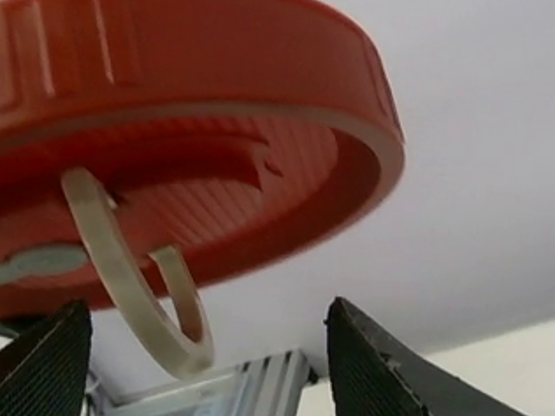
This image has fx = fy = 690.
(1) Which one's nearer, the point at (x=524, y=150) or the point at (x=74, y=164)?
Solution: the point at (x=74, y=164)
(2) What is the direct line distance between the point at (x=65, y=25) and the point at (x=547, y=136)?
Solution: 60.8 cm
(3) Estimate depth: the point at (x=232, y=372).
Solution: 84.2 cm
(4) Find the depth of the point at (x=529, y=27).
Solution: 59.2 cm
